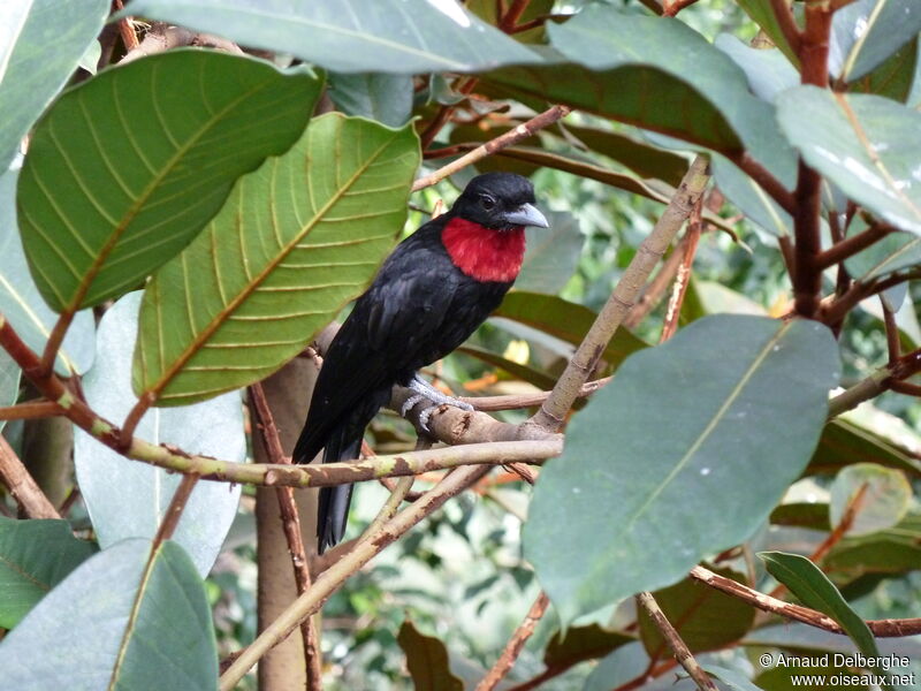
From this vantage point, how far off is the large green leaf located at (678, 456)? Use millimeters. Around 829 millimeters.
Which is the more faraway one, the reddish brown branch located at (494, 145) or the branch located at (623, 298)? I think the reddish brown branch.
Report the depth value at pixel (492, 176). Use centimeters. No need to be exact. Estimated at 163 centimeters.
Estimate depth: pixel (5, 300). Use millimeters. Somewhere near 890 millimeters.
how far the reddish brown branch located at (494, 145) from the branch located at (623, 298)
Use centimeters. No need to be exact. That's roughly 23 centimeters.
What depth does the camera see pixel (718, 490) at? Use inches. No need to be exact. 32 inches.
